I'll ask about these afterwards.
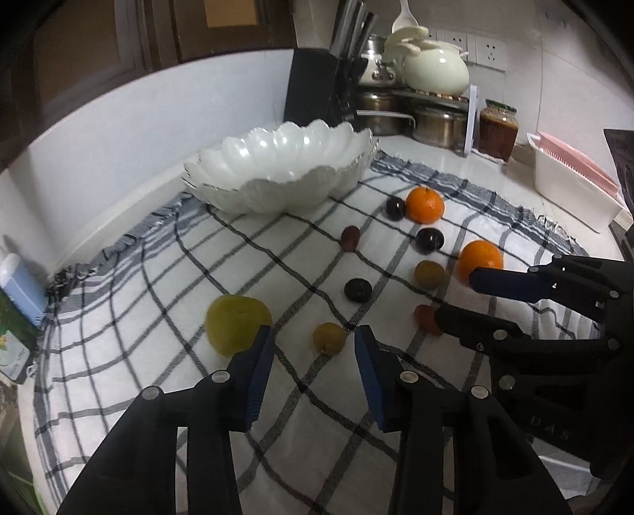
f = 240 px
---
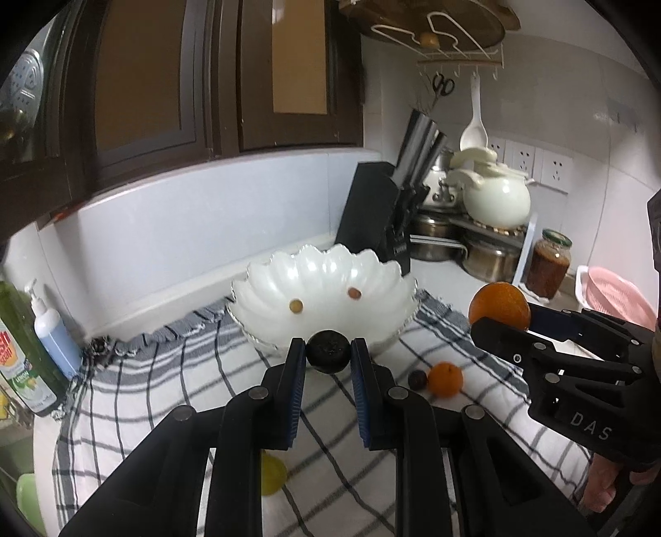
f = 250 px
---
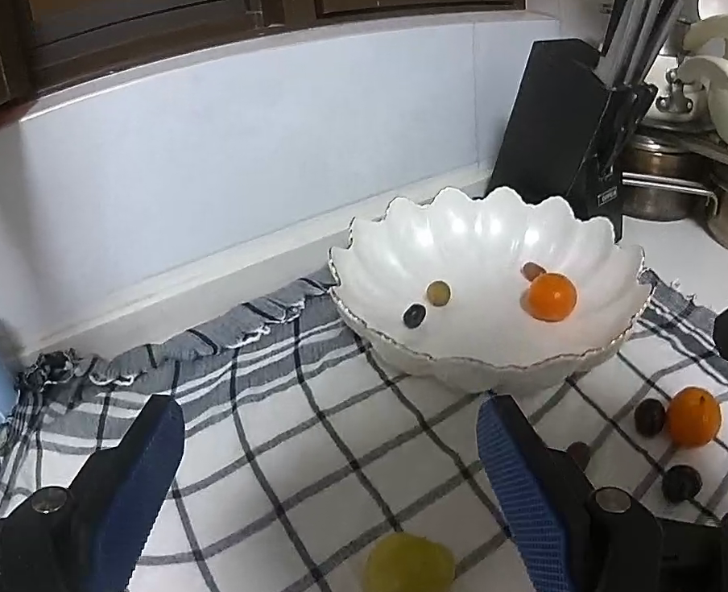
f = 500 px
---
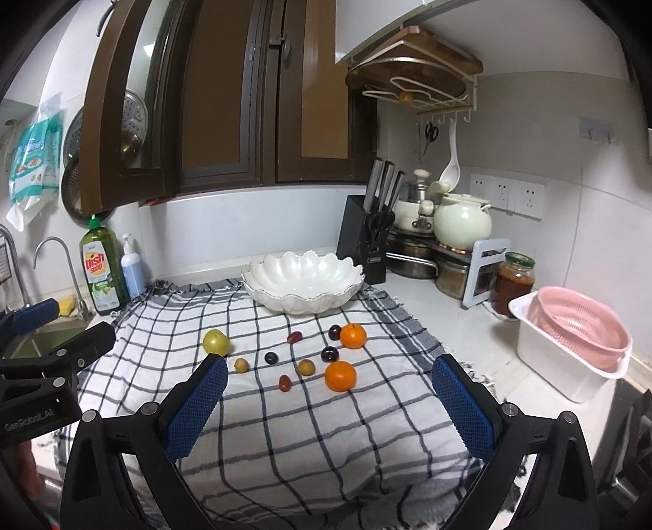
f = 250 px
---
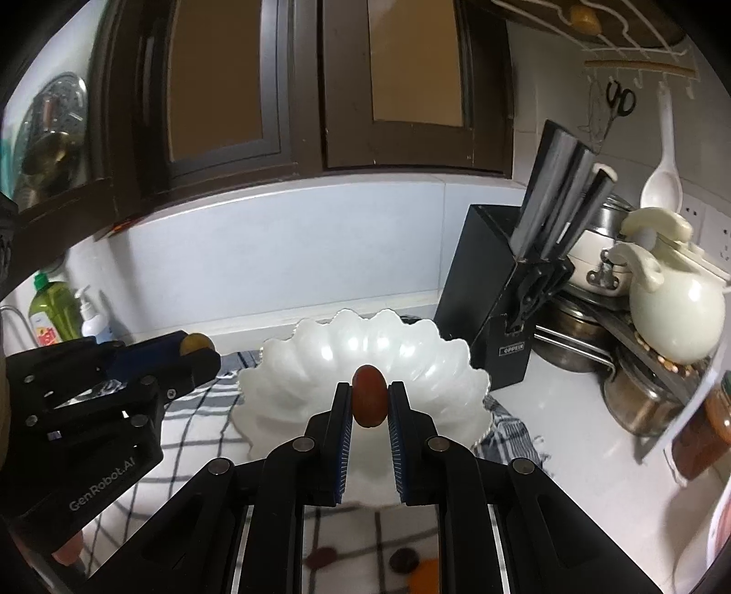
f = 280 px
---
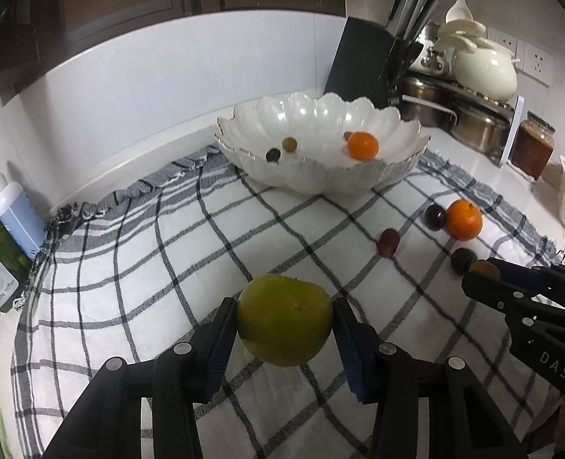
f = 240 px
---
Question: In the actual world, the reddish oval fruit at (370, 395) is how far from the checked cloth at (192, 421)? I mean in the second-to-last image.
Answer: 33.4 cm

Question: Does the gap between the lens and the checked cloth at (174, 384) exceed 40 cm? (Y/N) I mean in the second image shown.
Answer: N

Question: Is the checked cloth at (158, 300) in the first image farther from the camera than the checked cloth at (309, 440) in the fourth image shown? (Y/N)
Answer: N

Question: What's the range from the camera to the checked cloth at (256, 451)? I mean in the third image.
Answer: 34.7 cm

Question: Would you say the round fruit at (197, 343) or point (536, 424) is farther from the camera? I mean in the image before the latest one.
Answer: point (536, 424)

